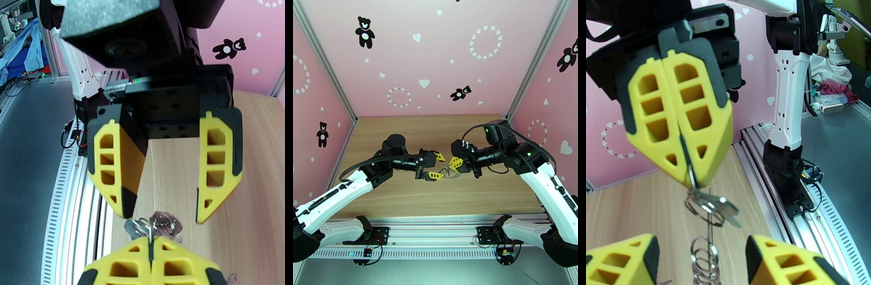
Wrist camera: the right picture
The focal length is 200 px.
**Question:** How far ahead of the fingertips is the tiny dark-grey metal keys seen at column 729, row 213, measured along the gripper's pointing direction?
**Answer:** About 7 millimeters.

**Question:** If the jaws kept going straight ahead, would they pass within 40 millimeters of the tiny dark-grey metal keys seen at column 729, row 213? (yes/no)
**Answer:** Yes.

